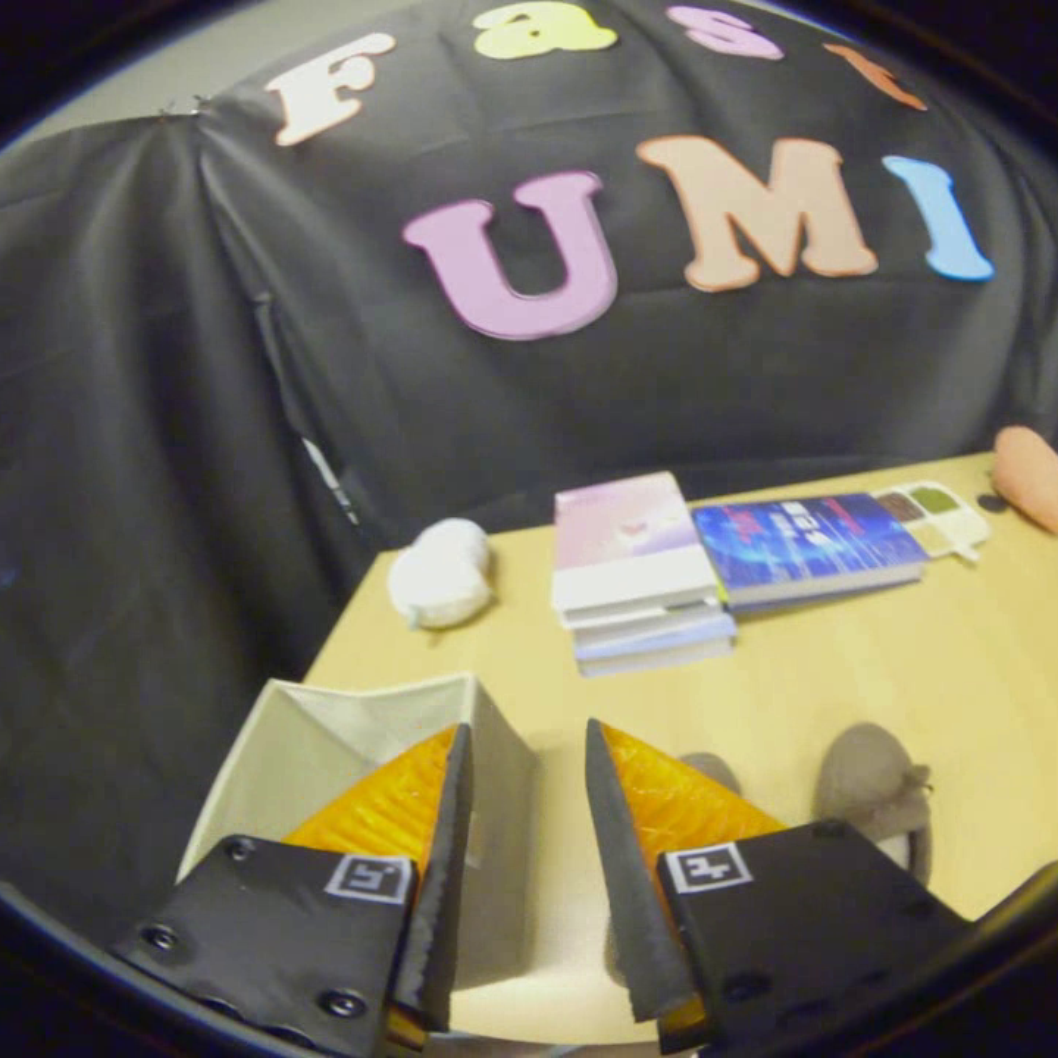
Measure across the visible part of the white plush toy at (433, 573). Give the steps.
True size ≈ 13.9 cm
Edges: (388, 577), (489, 570)
Apparent size = √((489 - 388)² + (577 - 570)²) = 101 px
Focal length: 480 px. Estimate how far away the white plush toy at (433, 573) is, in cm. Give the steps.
Distance from the camera = focal length × true size / apparent size = 480 × 13.9 / 101 = 66.1 cm
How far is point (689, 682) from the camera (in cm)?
47.2
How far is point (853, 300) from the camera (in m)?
0.592
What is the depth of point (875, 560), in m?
0.464
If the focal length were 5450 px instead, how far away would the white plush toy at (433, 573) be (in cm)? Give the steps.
Distance from the camera = focal length × true size / apparent size = 5450 × 13.9 / 101 = 750.0 cm
